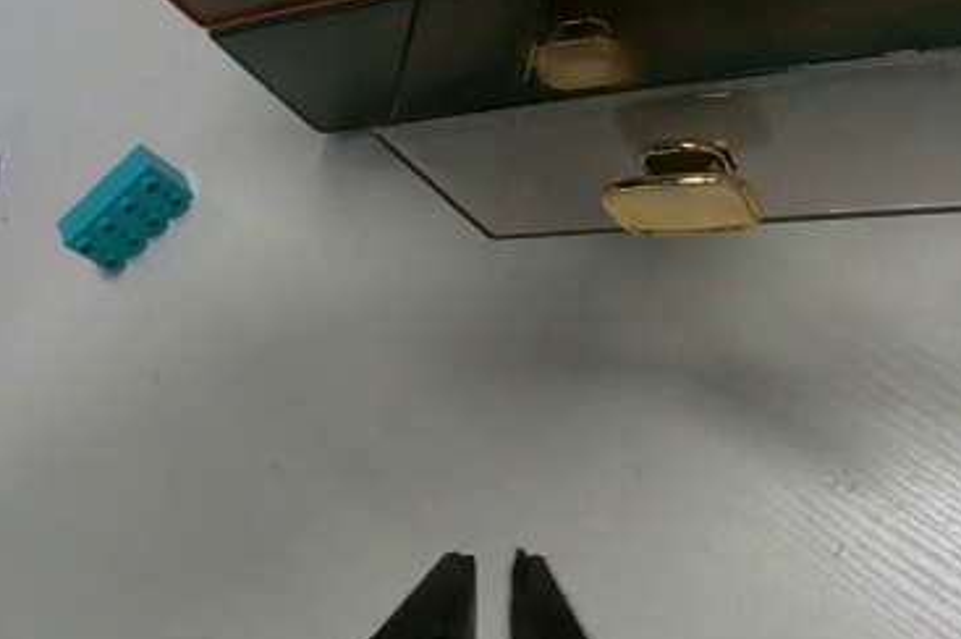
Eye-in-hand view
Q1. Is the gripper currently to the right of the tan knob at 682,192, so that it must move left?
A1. no

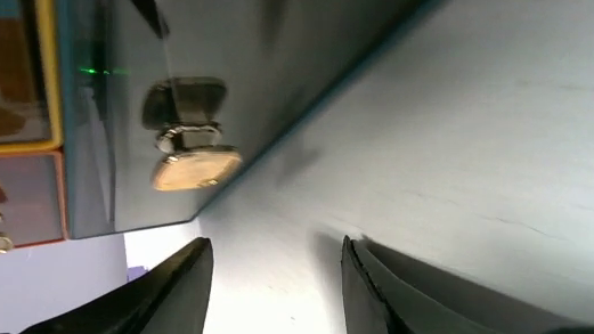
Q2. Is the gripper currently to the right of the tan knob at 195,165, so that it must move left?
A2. yes

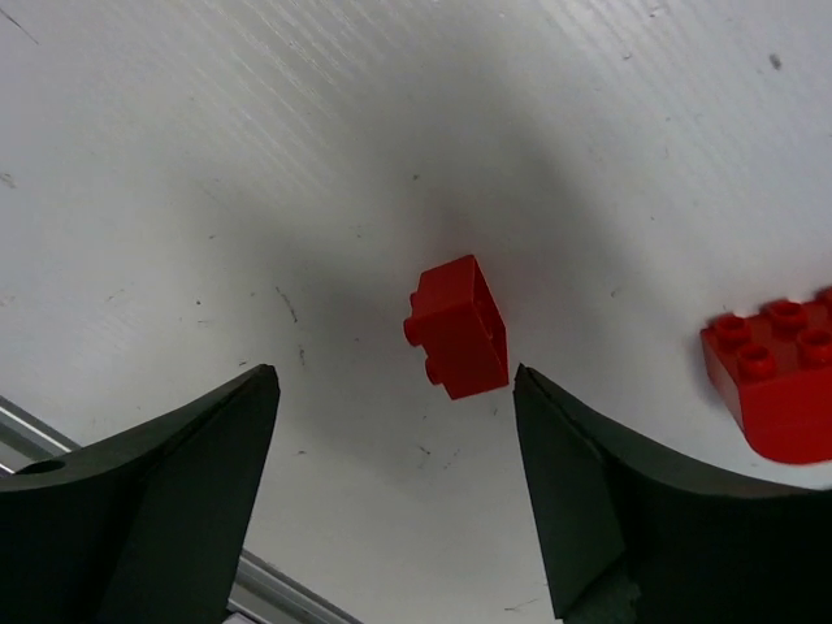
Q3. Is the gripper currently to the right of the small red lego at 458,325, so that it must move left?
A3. no

